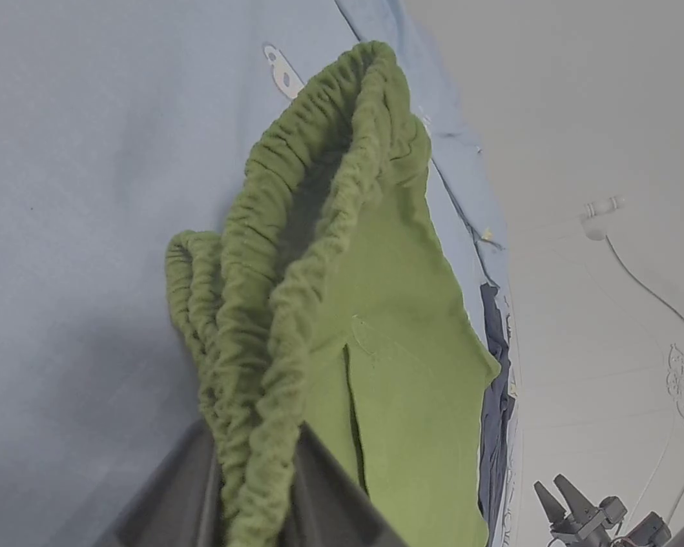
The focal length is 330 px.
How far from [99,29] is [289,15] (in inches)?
7.16

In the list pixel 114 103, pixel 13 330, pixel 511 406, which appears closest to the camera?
pixel 13 330

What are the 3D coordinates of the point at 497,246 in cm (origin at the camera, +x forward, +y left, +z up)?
(82.7, -38.6, 6.2)

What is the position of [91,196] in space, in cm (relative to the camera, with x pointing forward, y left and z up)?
(6.9, 6.5, 2.0)

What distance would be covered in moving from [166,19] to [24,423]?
0.152 m

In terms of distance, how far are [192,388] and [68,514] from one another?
4.8 cm

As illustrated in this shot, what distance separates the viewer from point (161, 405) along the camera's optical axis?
78 mm

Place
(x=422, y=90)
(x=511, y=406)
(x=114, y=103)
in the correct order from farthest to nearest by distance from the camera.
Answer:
(x=511, y=406) > (x=422, y=90) > (x=114, y=103)

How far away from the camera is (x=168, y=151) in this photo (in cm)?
9.5

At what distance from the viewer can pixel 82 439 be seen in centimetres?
5.7

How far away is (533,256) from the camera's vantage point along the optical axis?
4.153 ft

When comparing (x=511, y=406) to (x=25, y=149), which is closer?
(x=25, y=149)

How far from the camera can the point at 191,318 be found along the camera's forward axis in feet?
0.273

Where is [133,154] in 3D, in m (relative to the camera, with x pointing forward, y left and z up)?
(0.083, 0.061, 0.036)

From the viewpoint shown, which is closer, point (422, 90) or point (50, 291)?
point (50, 291)

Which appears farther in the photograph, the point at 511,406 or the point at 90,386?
the point at 511,406

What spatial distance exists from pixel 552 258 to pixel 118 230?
1.428m

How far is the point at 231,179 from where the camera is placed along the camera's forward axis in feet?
0.392

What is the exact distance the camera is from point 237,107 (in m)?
0.132

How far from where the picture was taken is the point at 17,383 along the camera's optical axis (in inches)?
1.84

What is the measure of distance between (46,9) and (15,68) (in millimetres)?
29

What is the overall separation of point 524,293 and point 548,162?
26.09 inches

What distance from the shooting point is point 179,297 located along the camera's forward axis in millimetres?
86
